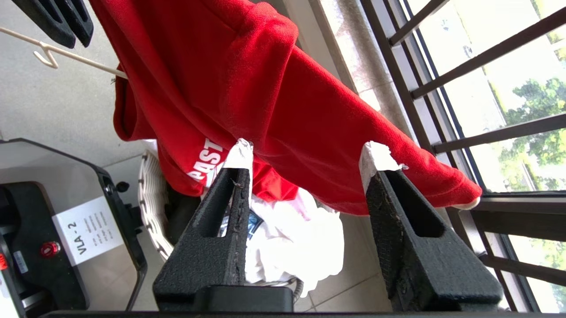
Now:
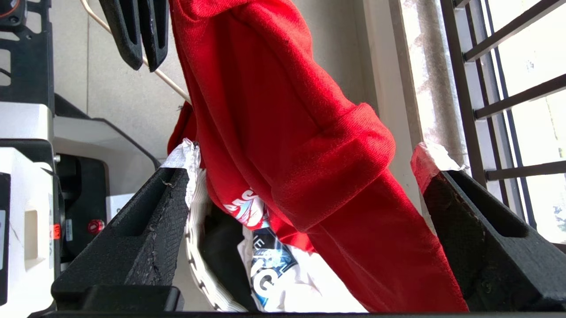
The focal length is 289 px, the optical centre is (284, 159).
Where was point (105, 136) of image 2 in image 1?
[32, 157]
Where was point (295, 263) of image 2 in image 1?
[261, 221]
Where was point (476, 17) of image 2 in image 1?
out of view
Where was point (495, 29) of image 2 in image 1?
out of view
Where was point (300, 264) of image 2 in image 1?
[265, 220]
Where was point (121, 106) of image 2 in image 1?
[41, 123]
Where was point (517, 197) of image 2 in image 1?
[442, 108]
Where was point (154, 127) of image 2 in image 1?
[87, 136]
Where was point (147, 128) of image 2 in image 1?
[79, 139]
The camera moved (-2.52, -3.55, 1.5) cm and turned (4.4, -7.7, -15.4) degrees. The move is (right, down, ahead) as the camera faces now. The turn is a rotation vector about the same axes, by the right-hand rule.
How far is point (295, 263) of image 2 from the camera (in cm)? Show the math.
Same point in image 1: (261, 221)
Lens distortion: small
Corrected for the turn = (261, 221) rotated by (-4.4, 7.7, 15.4) degrees = (281, 241)
Parallax in y = 241 - 263 = -22 px
Pixels from centre = 241 - 159 = 82 px
Depth = (focal length × move down - pixels from centre × move ahead) / parallax = (289 × (-3.55) - 82 × 1.5) / (-22) = (-1025.95 - 123) / (-22) = -1148.95 / (-22) = 52.2 cm
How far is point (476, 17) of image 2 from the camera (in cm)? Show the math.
Same point in image 1: out of view, so can't triangulate
Depth ≈ 65.9 cm
